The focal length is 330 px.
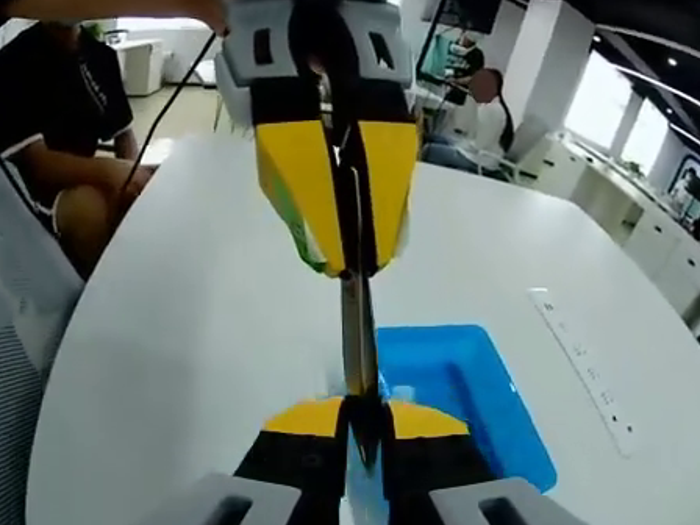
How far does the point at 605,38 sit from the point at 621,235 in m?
2.98

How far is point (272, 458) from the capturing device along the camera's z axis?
7.0 centimetres

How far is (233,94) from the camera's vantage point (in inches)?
3.83

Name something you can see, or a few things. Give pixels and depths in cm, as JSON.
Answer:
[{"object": "tweezers", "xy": [360, 324], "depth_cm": 10.1}]

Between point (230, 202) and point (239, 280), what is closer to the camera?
point (239, 280)

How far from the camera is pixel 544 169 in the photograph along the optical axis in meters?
3.09

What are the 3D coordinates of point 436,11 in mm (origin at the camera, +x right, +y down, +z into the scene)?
(466, -1399, 1406)

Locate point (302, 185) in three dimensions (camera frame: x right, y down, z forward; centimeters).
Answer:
(-1.3, -2.2, 9.0)

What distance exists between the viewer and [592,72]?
10.788 feet

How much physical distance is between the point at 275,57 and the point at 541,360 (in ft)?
1.33

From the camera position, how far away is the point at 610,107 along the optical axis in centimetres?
358.6

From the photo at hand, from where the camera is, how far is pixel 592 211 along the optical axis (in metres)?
2.52

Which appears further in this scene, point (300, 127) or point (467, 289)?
point (467, 289)

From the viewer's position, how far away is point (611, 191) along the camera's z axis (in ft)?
7.73

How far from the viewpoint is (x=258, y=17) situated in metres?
0.10

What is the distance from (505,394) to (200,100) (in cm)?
393.9

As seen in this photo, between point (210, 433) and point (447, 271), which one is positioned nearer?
point (210, 433)

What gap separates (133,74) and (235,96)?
13.832 feet
